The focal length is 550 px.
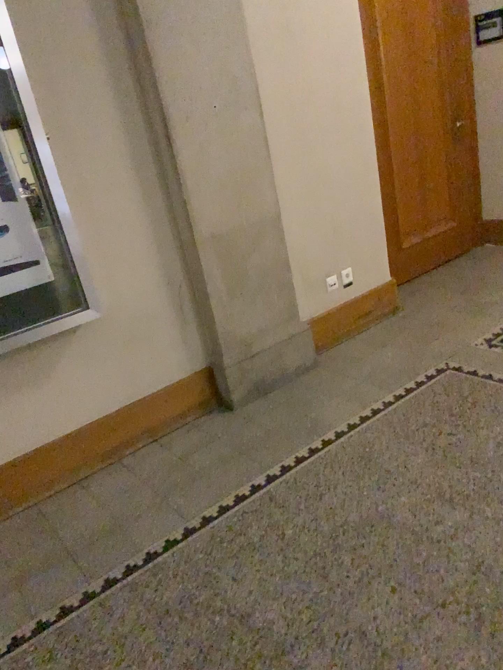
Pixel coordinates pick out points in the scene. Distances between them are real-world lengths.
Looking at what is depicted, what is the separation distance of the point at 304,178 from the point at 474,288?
160cm

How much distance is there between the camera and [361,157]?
10.7ft

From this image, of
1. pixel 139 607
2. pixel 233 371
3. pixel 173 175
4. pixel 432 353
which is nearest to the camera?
pixel 139 607

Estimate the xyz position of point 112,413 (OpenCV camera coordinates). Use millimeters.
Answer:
(-656, 409, 2643)

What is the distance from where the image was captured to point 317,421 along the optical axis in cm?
263

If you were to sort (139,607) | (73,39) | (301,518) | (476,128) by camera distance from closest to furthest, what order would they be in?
(139,607) → (301,518) → (73,39) → (476,128)

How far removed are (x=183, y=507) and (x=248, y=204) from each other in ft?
4.84

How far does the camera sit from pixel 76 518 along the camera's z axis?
90.0 inches

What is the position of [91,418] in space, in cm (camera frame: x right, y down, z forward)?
(-74, 43, 259)

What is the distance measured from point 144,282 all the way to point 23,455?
36.9 inches

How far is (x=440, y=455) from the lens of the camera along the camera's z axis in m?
2.19

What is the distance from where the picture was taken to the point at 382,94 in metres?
3.74

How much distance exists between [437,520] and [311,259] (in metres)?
1.73

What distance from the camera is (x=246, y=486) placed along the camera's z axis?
225 centimetres

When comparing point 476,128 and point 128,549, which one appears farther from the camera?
point 476,128

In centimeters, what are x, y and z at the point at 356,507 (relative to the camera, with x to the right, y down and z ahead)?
(38, 65, 201)

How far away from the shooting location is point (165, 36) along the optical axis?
2367 mm

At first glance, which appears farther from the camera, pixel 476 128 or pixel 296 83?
pixel 476 128

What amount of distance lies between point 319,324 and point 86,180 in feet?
5.18

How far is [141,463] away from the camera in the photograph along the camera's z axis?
261cm

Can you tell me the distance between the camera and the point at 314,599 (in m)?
1.67

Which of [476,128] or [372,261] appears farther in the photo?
[476,128]

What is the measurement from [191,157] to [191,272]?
1.80ft
